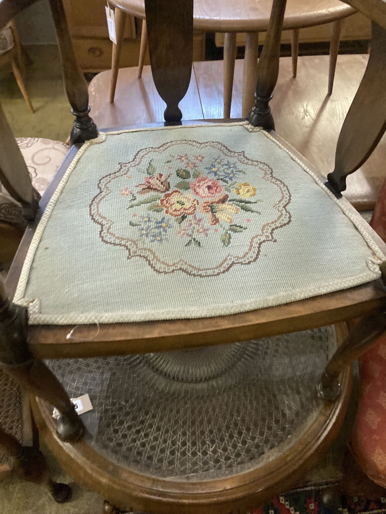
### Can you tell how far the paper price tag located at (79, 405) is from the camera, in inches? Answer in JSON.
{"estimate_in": 32.0}

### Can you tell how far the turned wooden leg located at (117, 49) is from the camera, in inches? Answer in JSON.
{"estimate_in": 50.1}

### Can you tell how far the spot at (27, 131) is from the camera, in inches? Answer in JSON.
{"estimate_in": 64.0}

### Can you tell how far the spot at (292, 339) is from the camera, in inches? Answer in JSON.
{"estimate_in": 36.3}

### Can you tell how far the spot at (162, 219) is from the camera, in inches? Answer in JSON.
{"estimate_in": 26.0}

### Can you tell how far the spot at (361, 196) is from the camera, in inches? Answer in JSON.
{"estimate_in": 48.7}

